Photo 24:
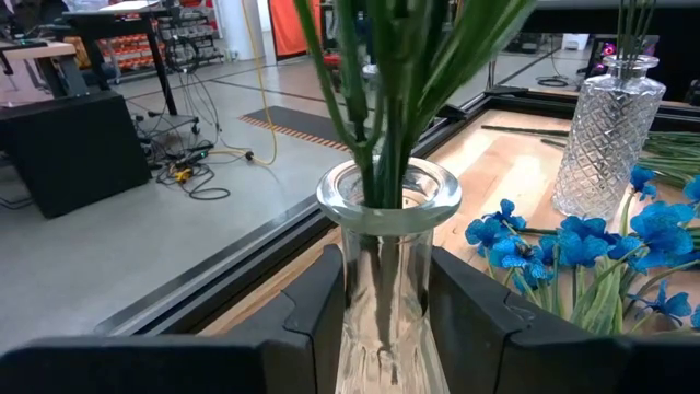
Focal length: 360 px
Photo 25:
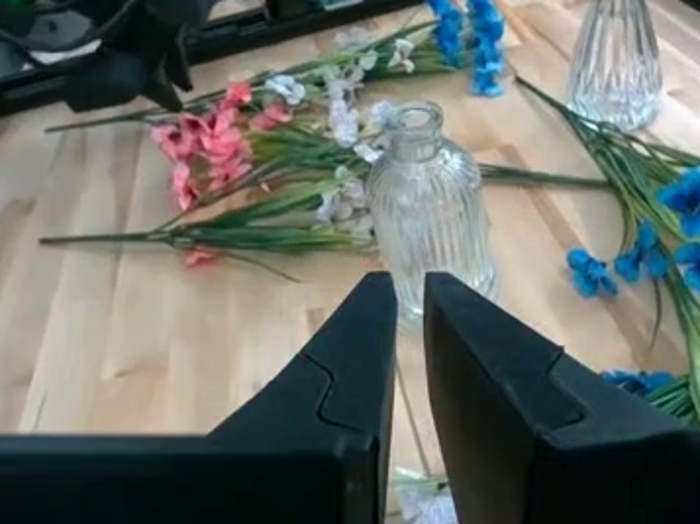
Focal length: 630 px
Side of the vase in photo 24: right.
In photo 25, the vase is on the right.
